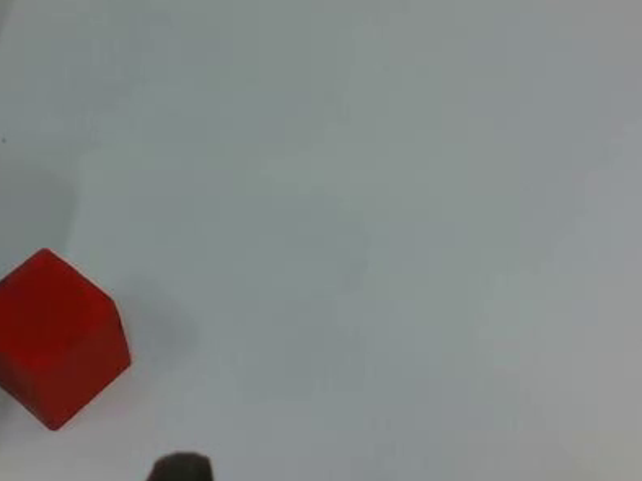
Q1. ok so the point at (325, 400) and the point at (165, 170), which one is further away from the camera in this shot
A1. Of the two, the point at (325, 400) and the point at (165, 170), the farther is the point at (165, 170).

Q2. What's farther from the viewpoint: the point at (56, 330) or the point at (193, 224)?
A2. Of the point at (56, 330) and the point at (193, 224), the one farther from the camera is the point at (193, 224).

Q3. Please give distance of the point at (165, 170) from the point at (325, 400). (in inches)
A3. A string stretched from the point at (165, 170) to the point at (325, 400) would measure 6.6 inches.

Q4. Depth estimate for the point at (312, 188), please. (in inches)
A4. The point at (312, 188) sits 20.7 inches from the camera.

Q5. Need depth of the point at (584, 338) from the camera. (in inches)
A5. The photo places the point at (584, 338) at a depth of 18.3 inches.

